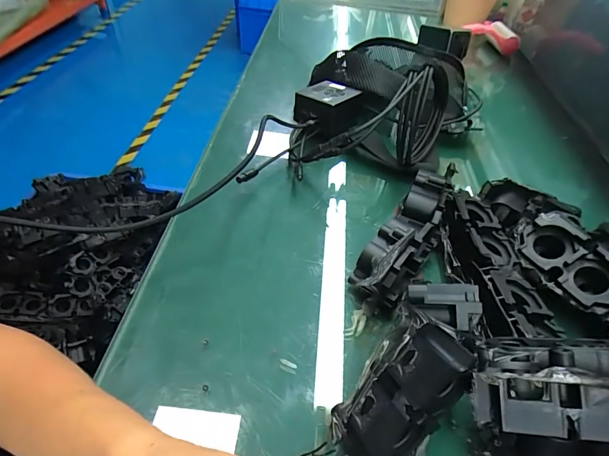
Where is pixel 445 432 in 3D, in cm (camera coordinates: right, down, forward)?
(11.1, 16.0, 28.3)

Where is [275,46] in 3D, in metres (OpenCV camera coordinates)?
(-0.082, -0.522, 1.033)

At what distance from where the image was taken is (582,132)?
2.084 ft

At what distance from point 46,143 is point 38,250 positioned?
1150 mm

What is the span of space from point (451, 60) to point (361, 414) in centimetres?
60.5

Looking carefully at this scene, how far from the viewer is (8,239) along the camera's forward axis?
77.1 cm

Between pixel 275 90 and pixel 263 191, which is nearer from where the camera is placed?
pixel 263 191

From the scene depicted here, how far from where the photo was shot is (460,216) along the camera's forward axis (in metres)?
0.37

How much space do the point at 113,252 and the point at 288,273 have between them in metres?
0.64

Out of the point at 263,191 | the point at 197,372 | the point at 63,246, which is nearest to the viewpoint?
the point at 197,372

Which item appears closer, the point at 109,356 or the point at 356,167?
the point at 109,356

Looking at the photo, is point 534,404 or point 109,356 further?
point 109,356

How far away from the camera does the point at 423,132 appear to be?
0.55m

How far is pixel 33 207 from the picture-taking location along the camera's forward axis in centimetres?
80.9

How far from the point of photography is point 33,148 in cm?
161.6

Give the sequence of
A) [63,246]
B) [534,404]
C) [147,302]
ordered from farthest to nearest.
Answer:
1. [63,246]
2. [147,302]
3. [534,404]

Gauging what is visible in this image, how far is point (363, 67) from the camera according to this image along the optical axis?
0.57m

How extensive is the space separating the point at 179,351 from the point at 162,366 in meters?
0.02

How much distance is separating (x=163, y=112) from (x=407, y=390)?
1.88 m

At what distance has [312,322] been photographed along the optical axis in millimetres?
335

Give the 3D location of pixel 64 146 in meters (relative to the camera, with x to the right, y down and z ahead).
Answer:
(-1.111, -0.377, 1.673)

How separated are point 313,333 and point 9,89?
2172 millimetres

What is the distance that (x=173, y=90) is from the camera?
1954mm
